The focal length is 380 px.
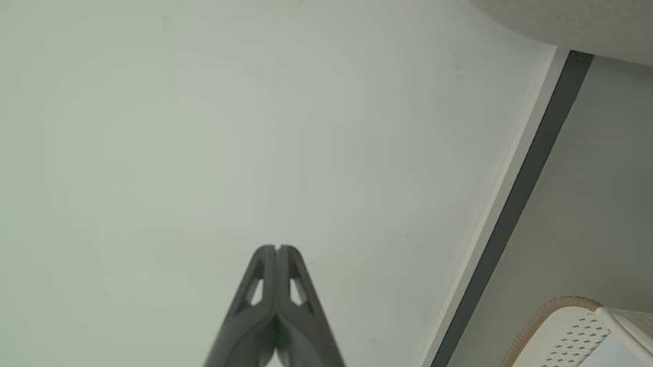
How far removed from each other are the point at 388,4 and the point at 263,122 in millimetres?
229

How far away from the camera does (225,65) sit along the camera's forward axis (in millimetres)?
524

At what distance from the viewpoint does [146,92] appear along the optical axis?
1.698 ft

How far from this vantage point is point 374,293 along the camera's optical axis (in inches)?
29.20

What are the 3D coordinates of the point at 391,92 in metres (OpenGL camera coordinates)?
(0.094, 0.132, -0.583)

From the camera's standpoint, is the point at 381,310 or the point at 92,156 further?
the point at 381,310

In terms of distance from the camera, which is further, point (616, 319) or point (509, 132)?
point (509, 132)

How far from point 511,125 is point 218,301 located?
595 millimetres

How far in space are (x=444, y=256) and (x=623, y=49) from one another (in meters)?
0.503

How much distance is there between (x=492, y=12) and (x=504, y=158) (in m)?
0.340

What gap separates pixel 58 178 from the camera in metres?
0.540

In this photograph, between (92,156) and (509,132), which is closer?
(92,156)

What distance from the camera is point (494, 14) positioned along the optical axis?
0.376m

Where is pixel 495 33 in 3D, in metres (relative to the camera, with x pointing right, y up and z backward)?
(0.235, 0.208, -0.575)

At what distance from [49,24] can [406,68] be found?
483 mm

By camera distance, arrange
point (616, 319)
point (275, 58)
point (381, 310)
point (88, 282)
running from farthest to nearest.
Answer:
point (381, 310), point (88, 282), point (275, 58), point (616, 319)

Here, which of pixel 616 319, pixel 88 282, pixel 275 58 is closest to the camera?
pixel 616 319

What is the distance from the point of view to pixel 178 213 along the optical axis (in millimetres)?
601

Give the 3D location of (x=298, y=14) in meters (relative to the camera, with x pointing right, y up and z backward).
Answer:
(-0.038, 0.221, -0.517)

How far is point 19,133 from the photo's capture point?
0.503 metres

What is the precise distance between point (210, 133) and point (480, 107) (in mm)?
415

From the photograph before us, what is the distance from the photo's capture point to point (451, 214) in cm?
69.2

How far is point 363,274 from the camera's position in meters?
0.717
